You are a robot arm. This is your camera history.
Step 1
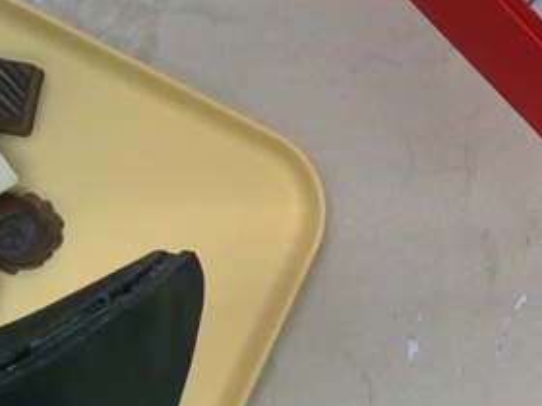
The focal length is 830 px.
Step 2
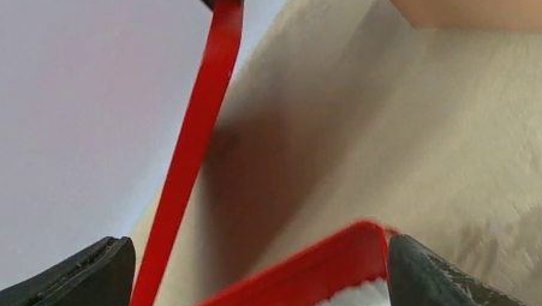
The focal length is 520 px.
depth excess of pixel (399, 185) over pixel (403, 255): 13.8 cm
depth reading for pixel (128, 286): 14.2 cm
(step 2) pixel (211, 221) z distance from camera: 38.3 cm
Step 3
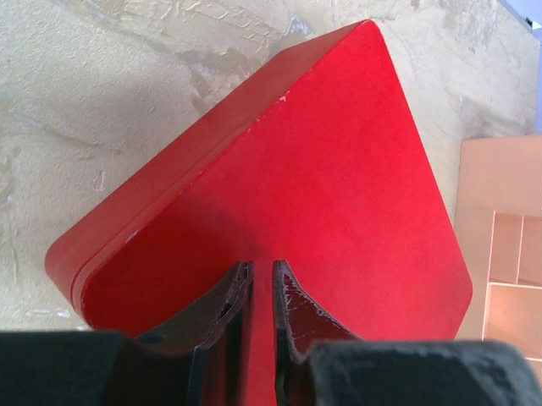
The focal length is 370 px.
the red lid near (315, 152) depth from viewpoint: 17.2 cm
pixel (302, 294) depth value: 10.2 cm
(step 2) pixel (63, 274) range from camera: 10.9 cm
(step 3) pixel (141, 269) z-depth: 12.4 cm
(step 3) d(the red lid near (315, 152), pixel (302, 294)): 8.7 cm
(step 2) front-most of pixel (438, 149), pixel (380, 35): pixel (438, 149)
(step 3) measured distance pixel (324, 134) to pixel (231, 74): 7.9 cm
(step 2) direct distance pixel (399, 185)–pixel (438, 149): 2.7 cm
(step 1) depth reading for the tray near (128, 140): 34.2 cm
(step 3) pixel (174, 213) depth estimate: 13.0 cm
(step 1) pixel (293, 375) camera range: 34.6 cm
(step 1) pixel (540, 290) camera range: 36.8 cm
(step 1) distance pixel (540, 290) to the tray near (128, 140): 18.8 cm
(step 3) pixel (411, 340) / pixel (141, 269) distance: 19.1 cm
